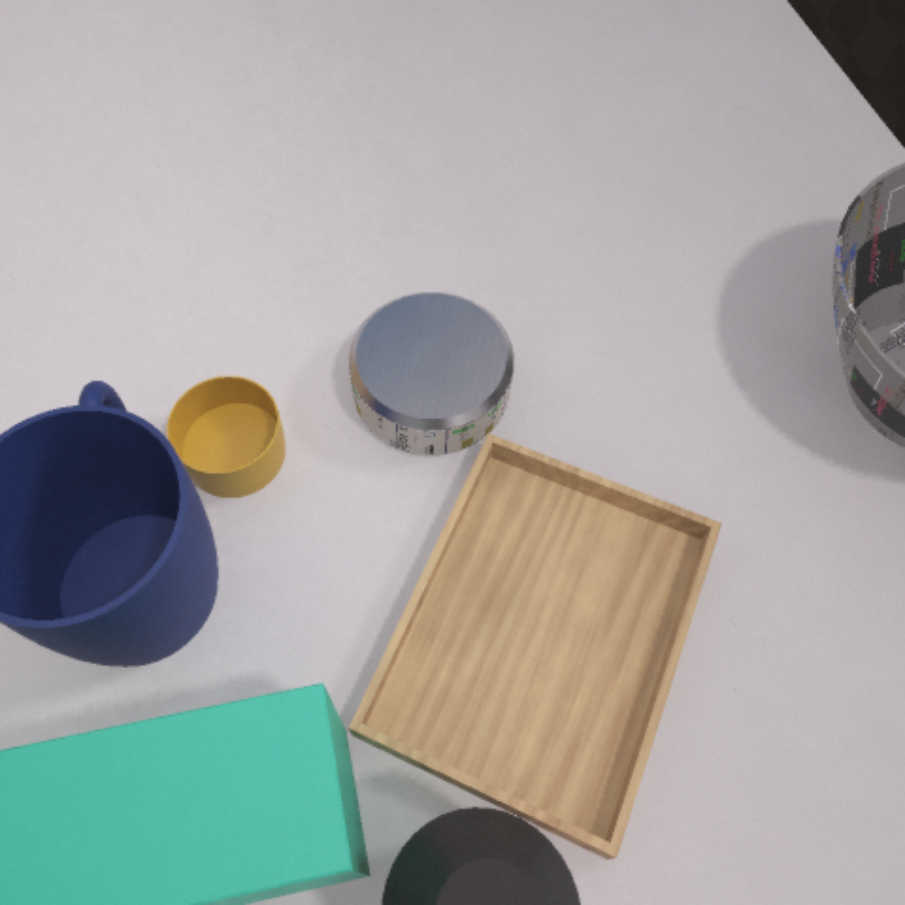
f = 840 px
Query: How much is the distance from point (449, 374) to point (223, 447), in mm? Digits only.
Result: 124
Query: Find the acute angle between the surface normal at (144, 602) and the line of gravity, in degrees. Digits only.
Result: 90
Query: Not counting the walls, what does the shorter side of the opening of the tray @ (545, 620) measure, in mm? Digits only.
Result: 111
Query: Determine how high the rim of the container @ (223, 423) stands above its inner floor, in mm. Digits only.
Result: 25
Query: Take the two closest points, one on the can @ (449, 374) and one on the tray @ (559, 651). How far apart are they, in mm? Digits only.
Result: 5
